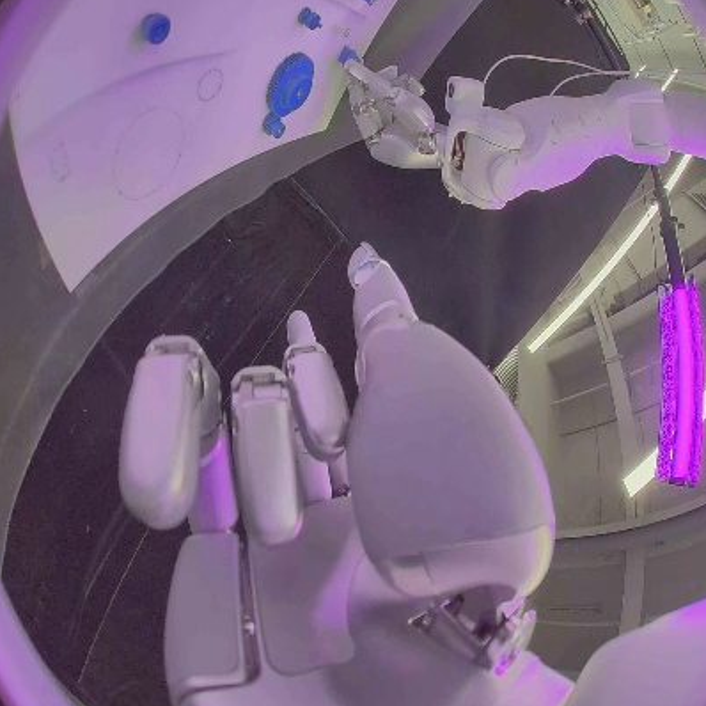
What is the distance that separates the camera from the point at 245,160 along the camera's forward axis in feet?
0.778

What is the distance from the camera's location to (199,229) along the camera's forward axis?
0.249 m

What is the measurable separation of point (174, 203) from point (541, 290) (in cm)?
141.4

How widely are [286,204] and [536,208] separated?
3.514 feet

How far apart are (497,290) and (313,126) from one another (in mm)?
1089

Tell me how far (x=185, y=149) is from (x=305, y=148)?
24.5 cm

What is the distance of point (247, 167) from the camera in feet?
0.828

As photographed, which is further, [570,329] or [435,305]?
[570,329]

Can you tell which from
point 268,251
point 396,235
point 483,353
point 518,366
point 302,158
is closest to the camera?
point 302,158

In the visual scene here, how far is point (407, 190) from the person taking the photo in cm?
88.6

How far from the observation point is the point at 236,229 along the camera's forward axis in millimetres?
752

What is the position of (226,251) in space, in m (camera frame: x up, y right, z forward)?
(0.274, -0.432, 0.725)

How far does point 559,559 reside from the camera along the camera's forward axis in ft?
3.474

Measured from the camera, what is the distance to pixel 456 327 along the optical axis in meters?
1.240

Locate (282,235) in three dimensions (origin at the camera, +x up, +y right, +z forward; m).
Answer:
(0.356, -0.269, 0.849)

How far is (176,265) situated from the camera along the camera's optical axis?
63.2 centimetres

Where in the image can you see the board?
[116, 125]
